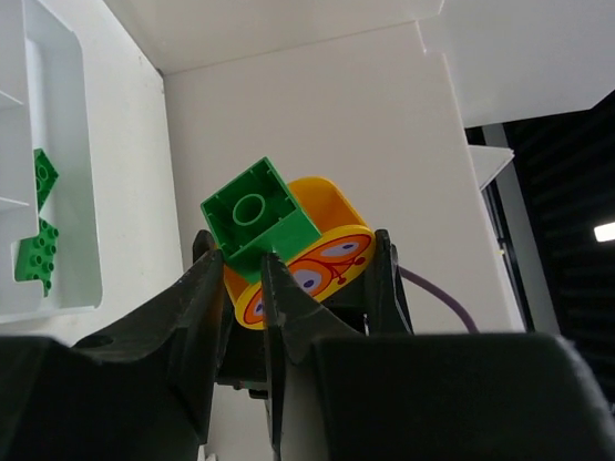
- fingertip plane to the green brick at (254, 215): 0.7in
